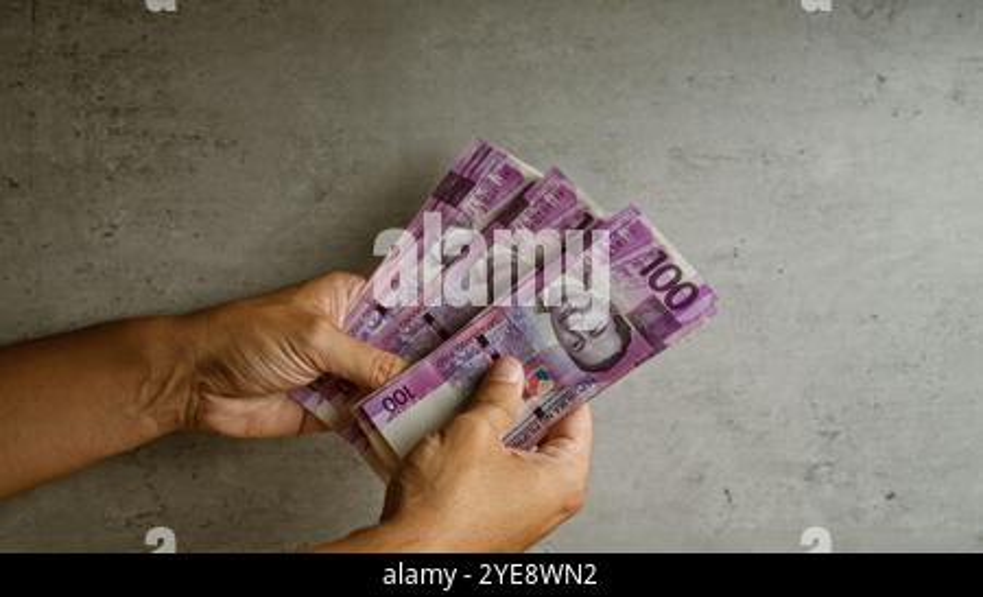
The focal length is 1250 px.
### I'd like the distance from the camera to the fan of banknotes. I need it in centimetres. Round it.
About 55 centimeters

### Are the camera and the purple banknote seen at (549, 344) separated by more than 40 centimeters? Answer yes or no.
Yes

### Tell me the distance from the viewpoint to the spot at (267, 372). I need it in centimetres. Round it.
About 55 centimeters

### The spot at (957, 106) — depth, in centimetres? Round it.
About 61 centimeters

### what depth is the spot at (946, 355) at
I need it in centimetres. Round it.
About 63 centimeters

### Give the 3D distance separating the purple banknote seen at (549, 344) and the fan of banknotes seen at (505, 320). I need it in centimetres. Round it.
About 2 centimeters

### Could you estimate how far the spot at (306, 388) is from the camera, in centimetres? Round it.
About 58 centimeters

### I'd like to know the distance between the spot at (957, 106) and the spot at (267, 372). I need it in centimetres. Round it.
About 36 centimeters

